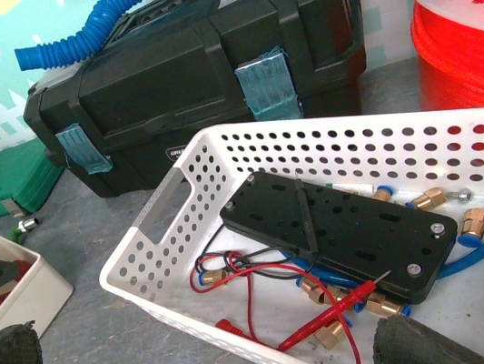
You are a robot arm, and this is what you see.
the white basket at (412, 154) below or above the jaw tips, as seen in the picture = above
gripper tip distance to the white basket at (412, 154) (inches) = 10.7
